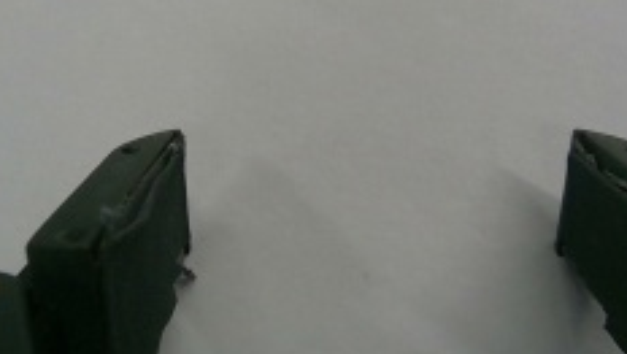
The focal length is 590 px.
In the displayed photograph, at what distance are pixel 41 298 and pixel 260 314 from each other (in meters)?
0.045

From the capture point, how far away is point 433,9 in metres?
0.131

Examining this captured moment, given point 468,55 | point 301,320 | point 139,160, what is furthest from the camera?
point 468,55

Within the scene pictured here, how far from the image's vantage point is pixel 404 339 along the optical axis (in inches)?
3.96

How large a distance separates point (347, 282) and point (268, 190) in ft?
0.076

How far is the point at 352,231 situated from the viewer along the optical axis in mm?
109

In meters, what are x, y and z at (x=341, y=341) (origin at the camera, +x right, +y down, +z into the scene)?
(0.005, 0.028, 0.101)

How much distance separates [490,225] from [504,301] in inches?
0.55

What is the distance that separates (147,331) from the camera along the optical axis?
7.4 cm

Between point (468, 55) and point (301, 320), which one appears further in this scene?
point (468, 55)

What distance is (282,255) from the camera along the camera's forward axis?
0.108m

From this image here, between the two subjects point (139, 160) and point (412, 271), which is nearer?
point (139, 160)

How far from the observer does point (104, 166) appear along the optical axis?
80 millimetres

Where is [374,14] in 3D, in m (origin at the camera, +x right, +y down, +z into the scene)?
(0.014, -0.037, 0.131)

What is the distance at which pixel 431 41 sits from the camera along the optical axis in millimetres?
127

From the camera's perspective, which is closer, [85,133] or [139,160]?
[139,160]

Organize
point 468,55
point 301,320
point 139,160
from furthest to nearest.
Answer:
point 468,55, point 301,320, point 139,160

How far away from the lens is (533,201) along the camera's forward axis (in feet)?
0.362

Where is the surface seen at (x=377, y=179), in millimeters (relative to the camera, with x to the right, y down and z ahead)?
(12, 0, 113)

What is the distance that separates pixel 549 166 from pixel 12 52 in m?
0.116

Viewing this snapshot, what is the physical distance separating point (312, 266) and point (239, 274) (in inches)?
0.51

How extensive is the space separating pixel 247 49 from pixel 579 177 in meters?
0.074

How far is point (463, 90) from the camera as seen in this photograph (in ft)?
0.399
